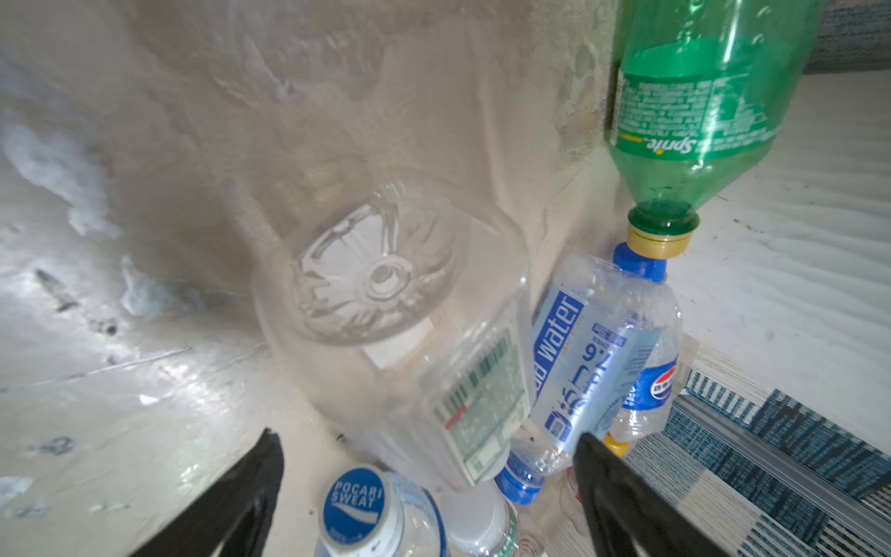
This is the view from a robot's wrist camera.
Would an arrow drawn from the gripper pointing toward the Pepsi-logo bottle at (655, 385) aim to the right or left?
right
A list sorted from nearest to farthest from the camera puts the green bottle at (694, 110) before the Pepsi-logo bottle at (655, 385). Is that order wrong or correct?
correct
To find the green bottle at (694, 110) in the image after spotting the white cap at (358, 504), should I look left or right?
right
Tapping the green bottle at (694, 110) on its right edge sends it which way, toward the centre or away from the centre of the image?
toward the centre
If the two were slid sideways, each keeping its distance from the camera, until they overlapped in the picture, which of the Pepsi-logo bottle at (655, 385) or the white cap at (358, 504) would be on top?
the white cap
